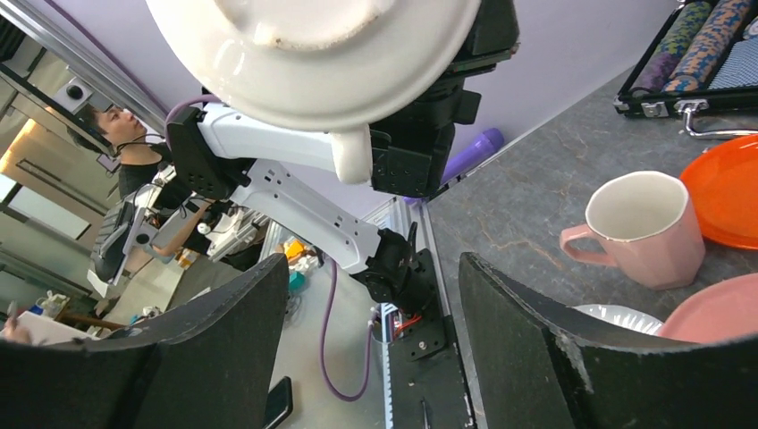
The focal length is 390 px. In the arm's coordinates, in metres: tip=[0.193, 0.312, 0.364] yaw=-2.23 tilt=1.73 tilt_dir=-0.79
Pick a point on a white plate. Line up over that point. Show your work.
White plate: at (319, 64)
Spot straight below the gripper: below the picture
Error right in the picture ≈ 0.031 m
Error up in the picture ≈ 0.012 m
Picture right, in the arm's axes = (cos(yaw), sin(yaw)) = (cos(-2.23), sin(-2.23)) = (-0.612, -0.790)
Picture up, in the arm's axes = (-sin(yaw), cos(yaw)) = (0.790, -0.612)
Move = error right * picture right + error up * picture up = 0.031 * (-0.612, -0.790) + 0.012 * (0.790, -0.612) = (-0.009, -0.032) m
Goal = tip + move = (0.193, 0.312) + (-0.009, -0.032) = (0.184, 0.280) m
Distance to move = sqrt((-0.009)^2 + (-0.032)^2) = 0.033 m
Lined up before the move (within 0.02 m)? 0.033 >= 0.02, so no
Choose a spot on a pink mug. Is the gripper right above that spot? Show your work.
Pink mug: at (656, 264)
Spot straight below the gripper: below the picture
Error right in the picture ≈ 0.111 m
Error up in the picture ≈ 0.144 m
Picture right, in the arm's axes = (cos(yaw), sin(yaw)) = (cos(-2.23), sin(-2.23)) = (-0.612, -0.790)
Picture up, in the arm's axes = (-sin(yaw), cos(yaw)) = (0.790, -0.612)
Move = error right * picture right + error up * picture up = 0.111 * (-0.612, -0.790) + 0.144 * (0.790, -0.612) = (0.046, -0.176) m
Goal = tip + move = (0.193, 0.312) + (0.046, -0.176) = (0.239, 0.136) m
Distance to move = sqrt(0.046^2 + (-0.176)^2) = 0.182 m
Lined up (within 0.02 m)? 0.182 >= 0.02, so no
